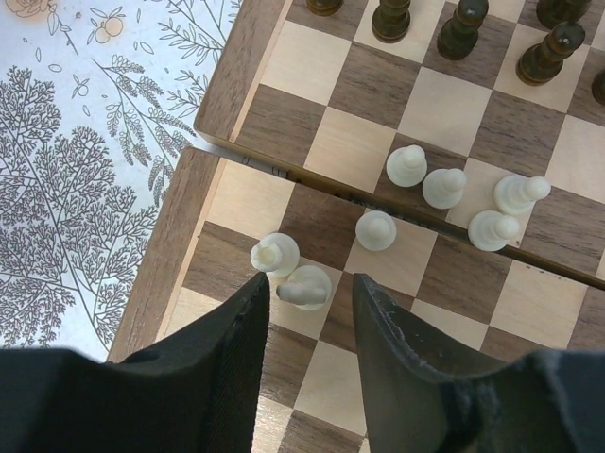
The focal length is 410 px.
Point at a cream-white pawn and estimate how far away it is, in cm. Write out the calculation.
Position in the image: (520, 191)
Endpoints: (522, 176), (522, 213)
Size in pixels = 213 - 176 = 37 px
Physical size: about 1.4 cm
Depth = focal length * physical size / size in pixels = 410 * 1.4 / 37 = 15.5 cm
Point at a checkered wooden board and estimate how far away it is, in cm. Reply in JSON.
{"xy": [353, 96], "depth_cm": 17.0}
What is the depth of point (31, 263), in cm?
20.5
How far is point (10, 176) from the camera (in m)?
0.21
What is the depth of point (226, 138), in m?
0.17
